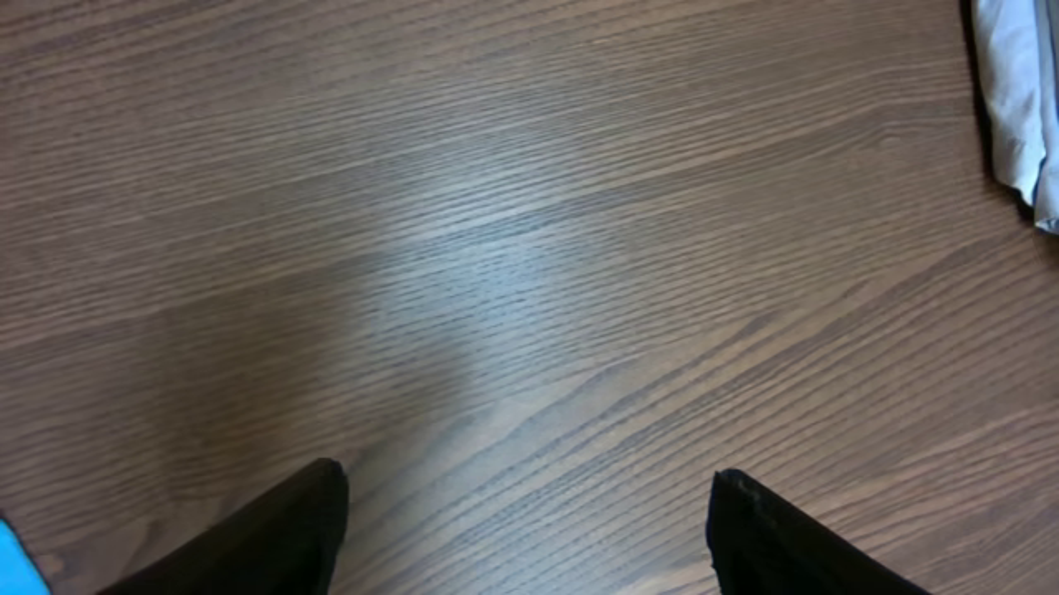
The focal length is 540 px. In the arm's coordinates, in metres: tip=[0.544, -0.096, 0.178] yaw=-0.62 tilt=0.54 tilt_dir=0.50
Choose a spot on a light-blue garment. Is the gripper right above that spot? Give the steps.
Light-blue garment: at (1016, 43)
Going straight down, the gripper lands at: (440, 372)
Offset right in the image ≈ 0.365 m
Offset up in the image ≈ 0.208 m
Image right, in the arm's axes = (cos(yaw), sin(yaw)) = (cos(-0.62), sin(-0.62)) = (0.814, -0.581)
Image up, in the arm's axes = (-sin(yaw), cos(yaw)) = (0.581, 0.814)
Move = offset right * image right + offset up * image up = 0.365 * (0.814, -0.581) + 0.208 * (0.581, 0.814) = (0.418, -0.043) m
New position = tip + move = (0.544, -0.096) + (0.418, -0.043) = (0.962, -0.139) m
Length of the move = sqrt(0.418^2 + (-0.043)^2) = 0.420 m
Lined up (within 0.02 m)? 0.420 >= 0.02, so no
